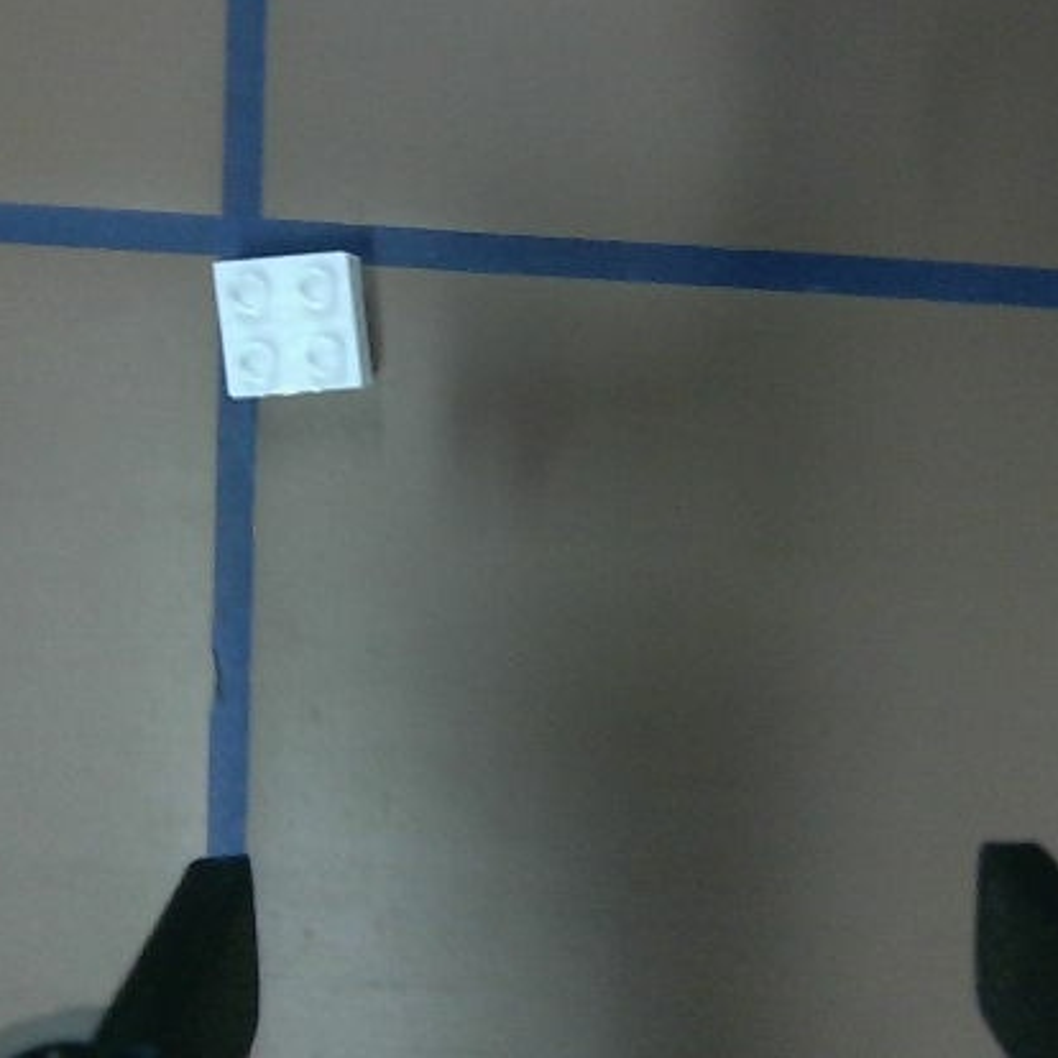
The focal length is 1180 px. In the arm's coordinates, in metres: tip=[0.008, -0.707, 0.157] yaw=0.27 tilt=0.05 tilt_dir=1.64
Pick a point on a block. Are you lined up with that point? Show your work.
Block: pixel (290, 310)
Spot straight below the gripper: (562, 632)
Gap right in the picture ≈ -0.064 m
Gap up in the picture ≈ 0.084 m
Picture right, in the arm's axes = (cos(yaw), sin(yaw)) = (cos(0.27), sin(0.27)) = (0.964, 0.267)
Picture up, in the arm's axes = (-sin(yaw), cos(yaw)) = (-0.267, 0.964)
Move = gap right × picture right + gap up × picture up = -0.064 × (0.964, 0.267) + 0.084 × (-0.267, 0.964) = (-0.084, 0.064) m
New position = tip + move = (0.008, -0.707) + (-0.084, 0.064) = (-0.076, -0.643) m
Distance to move = √((-0.084)² + 0.064²) = 0.106 m
Lined up (within 0.02 m)? 0.106 ≥ 0.02, so no
